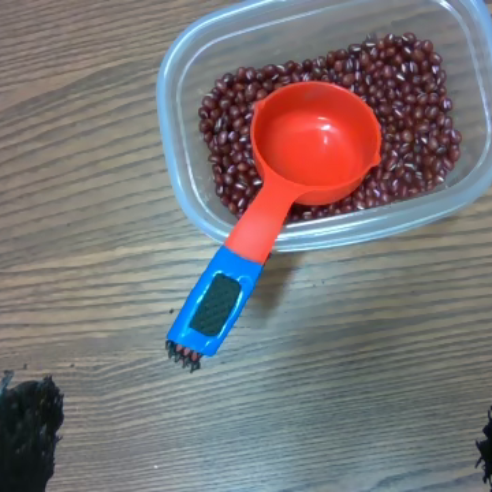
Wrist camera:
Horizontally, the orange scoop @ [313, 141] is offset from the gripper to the right.
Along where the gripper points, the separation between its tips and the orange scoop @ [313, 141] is 17.0 centimeters.
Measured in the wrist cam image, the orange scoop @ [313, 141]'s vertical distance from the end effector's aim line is 2.2 centimeters up.
